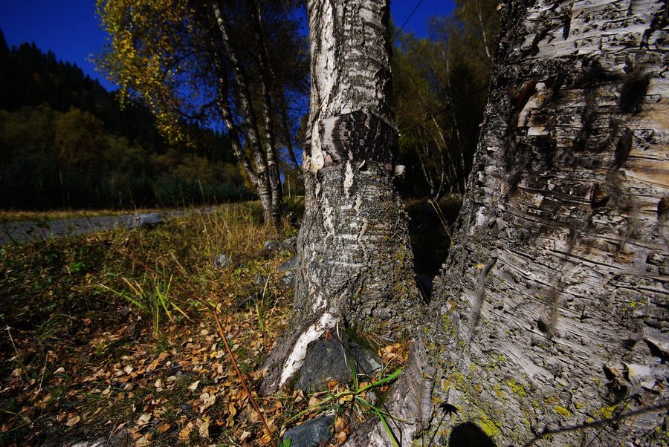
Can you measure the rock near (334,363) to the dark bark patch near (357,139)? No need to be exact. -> 0.67 m
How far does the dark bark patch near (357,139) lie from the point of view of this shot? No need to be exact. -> 0.93 m
